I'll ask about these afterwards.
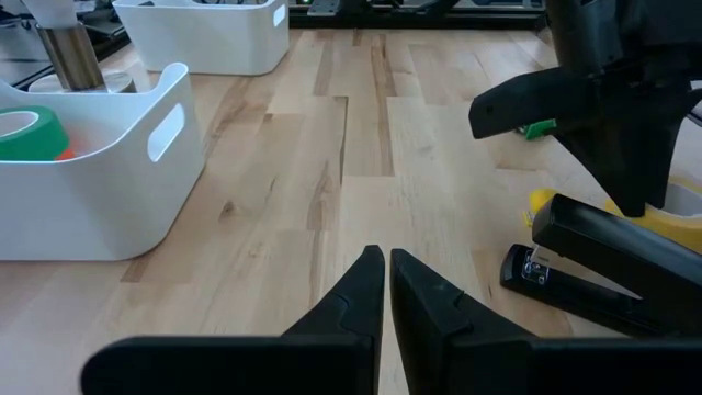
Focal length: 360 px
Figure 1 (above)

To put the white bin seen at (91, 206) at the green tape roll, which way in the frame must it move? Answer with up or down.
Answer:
up
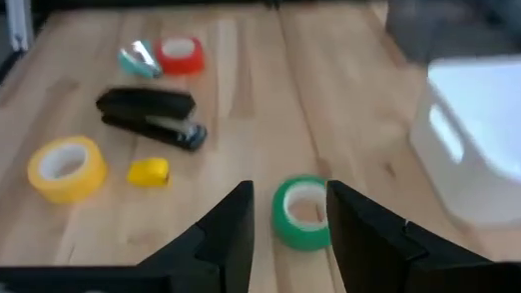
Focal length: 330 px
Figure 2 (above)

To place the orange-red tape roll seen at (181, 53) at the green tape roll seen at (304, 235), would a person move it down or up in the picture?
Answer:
down
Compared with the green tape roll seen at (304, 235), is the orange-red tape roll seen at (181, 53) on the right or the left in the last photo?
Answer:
left
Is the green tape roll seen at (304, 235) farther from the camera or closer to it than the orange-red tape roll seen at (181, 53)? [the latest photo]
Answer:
closer
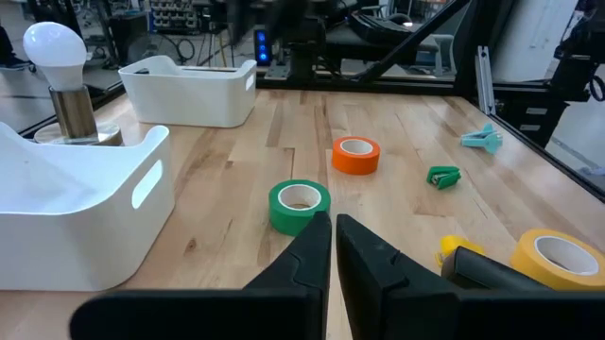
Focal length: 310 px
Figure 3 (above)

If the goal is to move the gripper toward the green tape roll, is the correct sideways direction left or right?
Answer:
left
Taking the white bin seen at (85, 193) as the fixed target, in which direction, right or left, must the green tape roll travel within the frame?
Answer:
left
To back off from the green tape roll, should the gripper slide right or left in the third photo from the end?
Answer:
right
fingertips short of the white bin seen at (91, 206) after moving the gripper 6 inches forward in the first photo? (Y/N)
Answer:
N
